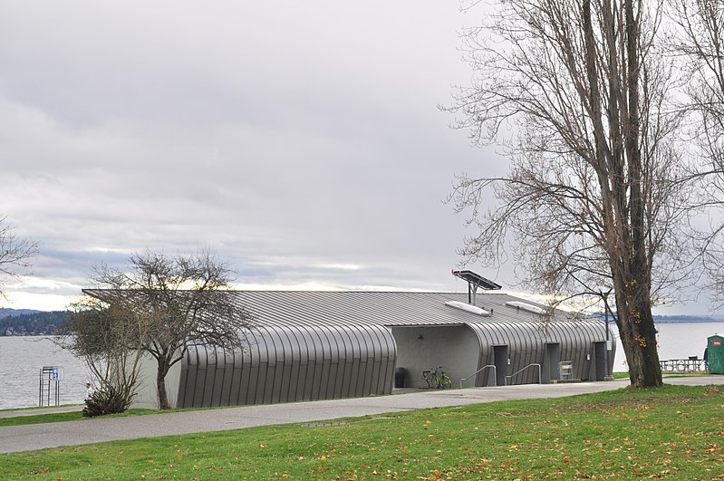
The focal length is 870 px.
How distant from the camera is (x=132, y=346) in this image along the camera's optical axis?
1127 inches

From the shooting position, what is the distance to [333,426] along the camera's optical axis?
1933 centimetres

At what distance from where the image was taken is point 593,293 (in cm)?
2708

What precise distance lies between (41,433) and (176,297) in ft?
33.9

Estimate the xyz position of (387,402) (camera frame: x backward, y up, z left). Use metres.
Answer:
(-26.45, -4.95, -0.77)

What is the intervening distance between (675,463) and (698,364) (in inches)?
1757

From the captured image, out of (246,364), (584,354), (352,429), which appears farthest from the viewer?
(584,354)

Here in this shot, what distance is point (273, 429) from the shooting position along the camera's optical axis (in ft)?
62.0

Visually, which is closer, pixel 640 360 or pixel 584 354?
pixel 640 360

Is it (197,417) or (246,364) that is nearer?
(197,417)

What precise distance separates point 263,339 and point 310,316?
19.4ft

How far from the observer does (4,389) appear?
7162 cm

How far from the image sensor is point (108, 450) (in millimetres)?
16750

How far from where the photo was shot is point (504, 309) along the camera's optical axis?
51.0 m

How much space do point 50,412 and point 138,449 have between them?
16554mm

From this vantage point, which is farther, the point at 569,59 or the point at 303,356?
the point at 303,356

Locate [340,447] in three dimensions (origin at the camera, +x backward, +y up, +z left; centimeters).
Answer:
(-1519, -363, 38)

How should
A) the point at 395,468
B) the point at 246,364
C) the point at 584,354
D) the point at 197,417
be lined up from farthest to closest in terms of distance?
the point at 584,354, the point at 246,364, the point at 197,417, the point at 395,468

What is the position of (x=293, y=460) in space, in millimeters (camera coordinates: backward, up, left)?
(-14195, -3604, 1127)

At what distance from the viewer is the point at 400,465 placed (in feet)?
43.1

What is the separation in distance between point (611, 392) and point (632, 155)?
676 cm

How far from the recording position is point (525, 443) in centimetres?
1469

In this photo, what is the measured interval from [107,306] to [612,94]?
1773 cm
